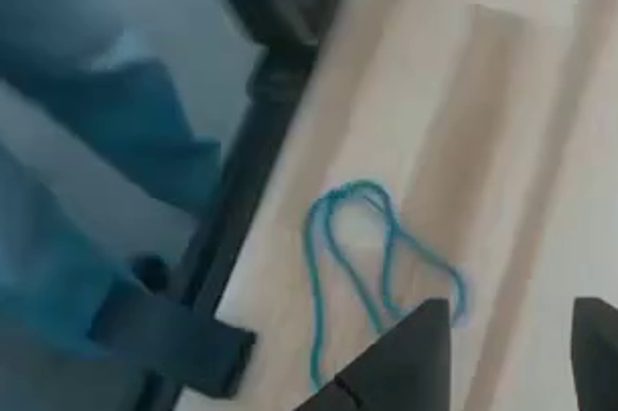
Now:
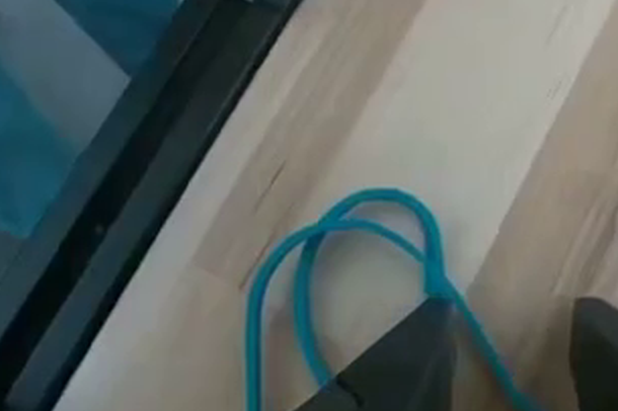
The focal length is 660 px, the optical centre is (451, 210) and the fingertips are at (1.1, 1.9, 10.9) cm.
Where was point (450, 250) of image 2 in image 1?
[392, 204]
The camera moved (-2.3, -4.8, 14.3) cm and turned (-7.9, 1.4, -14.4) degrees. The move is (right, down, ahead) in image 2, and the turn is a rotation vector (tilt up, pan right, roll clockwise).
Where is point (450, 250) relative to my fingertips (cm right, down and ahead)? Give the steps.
In image 1: (392, 204)
Lens distortion: small
Corrected for the turn = (392, 204) rotated by (7.9, -1.4, 14.4) degrees = (390, 96)
Disparity in y = 96 - 250 = -154 px
Pixels from centre = 96 - 210 = -114 px
Depth = (focal length * move down - pixels from centre * move ahead) / disparity = (660 * (-4.8) - (-114) * 14.3) / (-154) = (-3168 - (-1630.2)) / (-154) = -1537.8 / (-154) = 10.0 cm
Right of the camera = (x - centre x) * depth / focal length = (450 - 451) * 10.0 / 660 = 0.0 cm
Down from the camera = (y - centre y) * depth / focal length = (250 - 210) * 10.0 / 660 = 0.6 cm
Offset = (right, down, depth) - fingertips = (0.0, 0.6, 10.0) - (1.1, 1.9, 10.9) = (-1.1, -1.3, -0.9) cm
Is that point where the fingertips would close? maybe
